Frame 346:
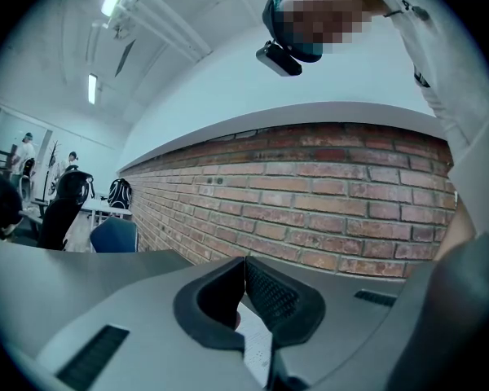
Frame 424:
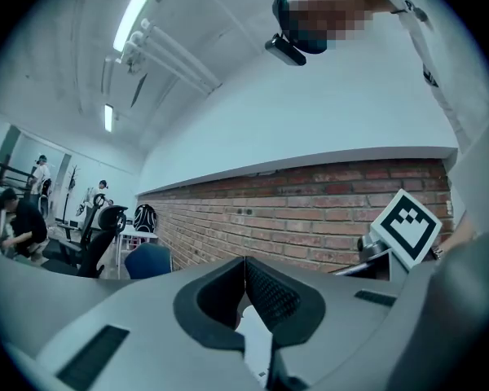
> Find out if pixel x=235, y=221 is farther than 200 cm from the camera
nope
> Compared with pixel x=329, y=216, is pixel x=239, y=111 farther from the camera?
yep
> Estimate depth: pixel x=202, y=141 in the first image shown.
74.7 cm
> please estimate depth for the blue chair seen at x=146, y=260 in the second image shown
81.9 cm
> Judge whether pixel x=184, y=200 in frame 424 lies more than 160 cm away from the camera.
nope
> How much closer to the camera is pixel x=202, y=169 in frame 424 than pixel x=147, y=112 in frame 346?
91.2 cm
